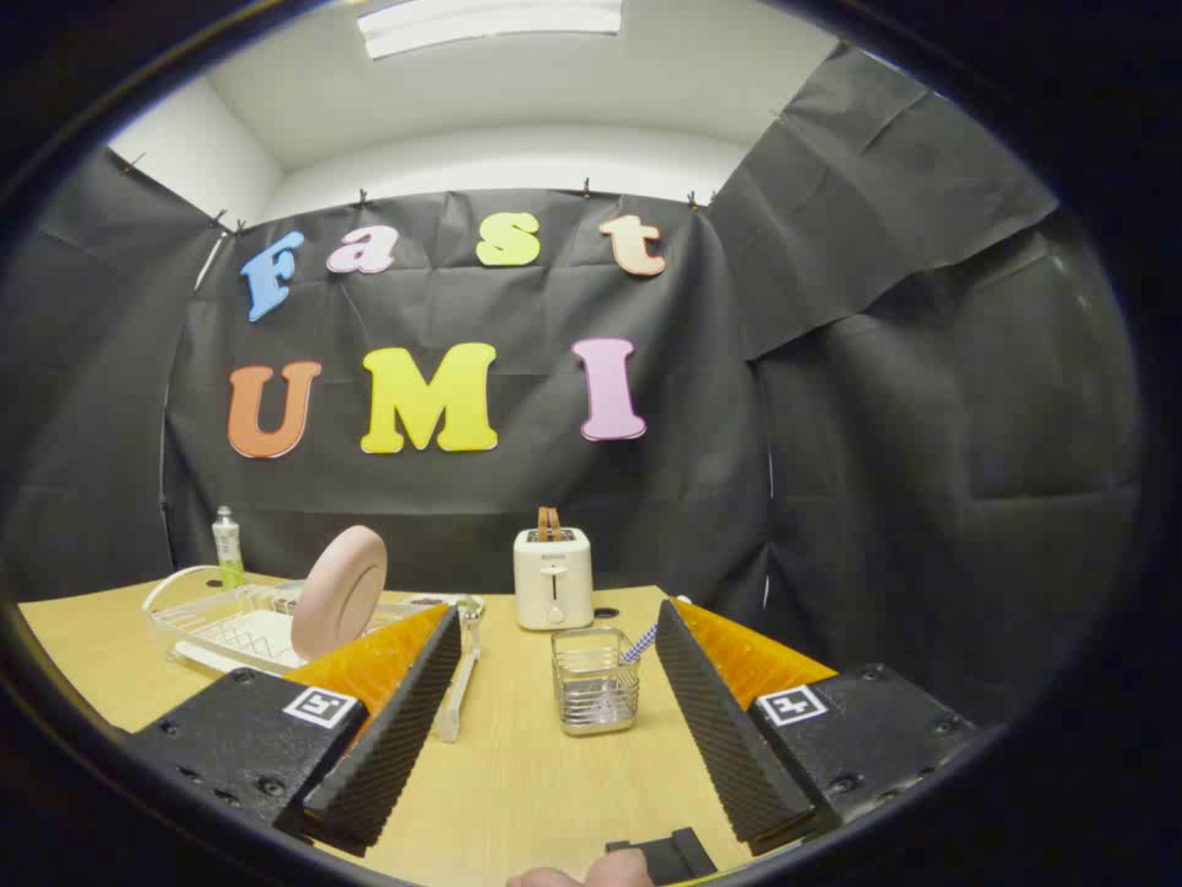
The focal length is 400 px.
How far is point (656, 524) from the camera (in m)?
0.950
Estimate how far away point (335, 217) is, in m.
0.930
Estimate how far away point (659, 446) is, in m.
0.977
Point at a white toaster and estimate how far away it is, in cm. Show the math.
Position in the image: (553, 577)
Edges: (513, 580), (590, 577)
Apparent span = sqrt((590 - 513)^2 + (580 - 577)^2) = 77 px
True span: about 11.5 cm
Depth = focal length * true span / apparent span = 400 * 11.5 / 77 = 59.7 cm
